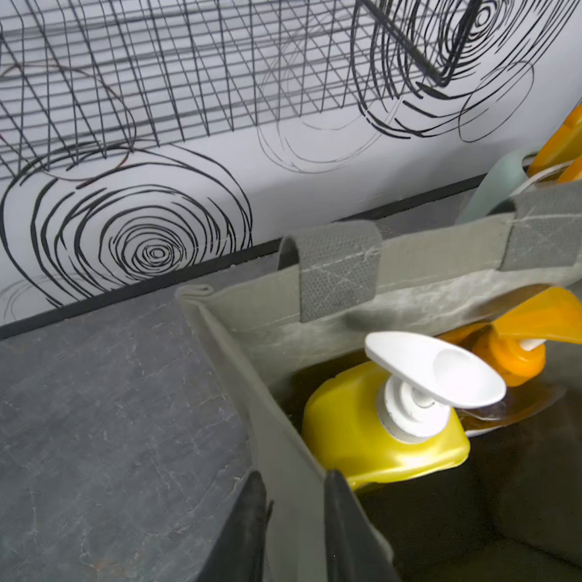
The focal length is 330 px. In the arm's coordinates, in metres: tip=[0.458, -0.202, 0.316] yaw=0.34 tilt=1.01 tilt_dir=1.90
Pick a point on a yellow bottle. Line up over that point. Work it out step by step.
Yellow bottle: at (381, 429)
Spot straight below the gripper: (293, 488)
Offset right in the picture ≈ 0.049 m
Offset up in the picture ≈ 0.029 m
Picture right, in the arm's axes = (cos(yaw), sin(yaw)) = (cos(0.34), sin(0.34)) = (0.943, 0.333)
Picture up, in the arm's axes = (-sin(yaw), cos(yaw)) = (-0.333, 0.943)
Move = offset right * picture right + offset up * picture up = 0.049 * (0.943, 0.333) + 0.029 * (-0.333, 0.943) = (0.037, 0.044) m
Target = tip + move = (0.458, -0.202) + (0.037, 0.044) = (0.495, -0.158) m
Distance to move = sqrt(0.037^2 + 0.044^2) = 0.057 m
Lined up before the move (within 0.02 m)? 0.057 >= 0.02, so no
